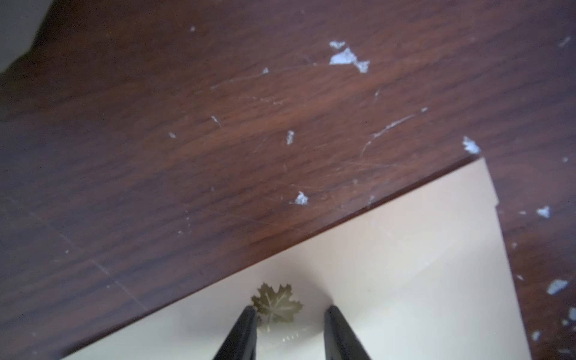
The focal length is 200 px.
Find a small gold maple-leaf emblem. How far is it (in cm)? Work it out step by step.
Position in the image: (277, 309)
Edges: (253, 302), (300, 302)
Size in the image = 300 - 253 = 47 px
True size ≈ 2.1 cm
Distance = focal length · true size / size in the image = 200 · 2.1 / 47 = 8.9 cm
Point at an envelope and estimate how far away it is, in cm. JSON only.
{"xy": [411, 266], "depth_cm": 9.1}
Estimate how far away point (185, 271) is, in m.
0.092
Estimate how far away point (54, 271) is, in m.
0.090
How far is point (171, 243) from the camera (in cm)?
9.0
